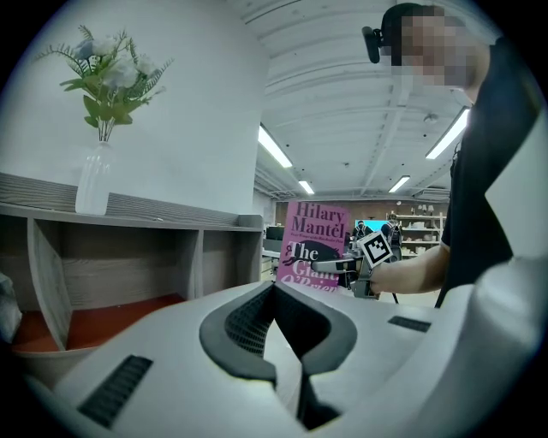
Q1. Of the two, the spot at pixel [228, 133] and the spot at pixel [329, 162], which is closest to the camera?
A1. the spot at pixel [228, 133]

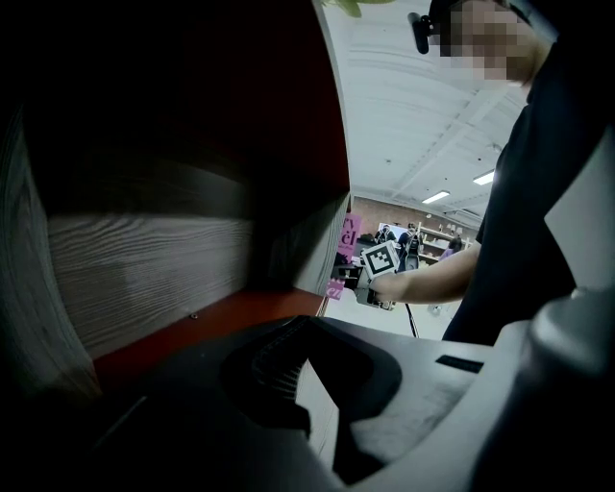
Q2. Of the two, the spot at pixel [377, 125] and the book seen at [346, 235], which is closest to the camera?
A2. the book seen at [346, 235]

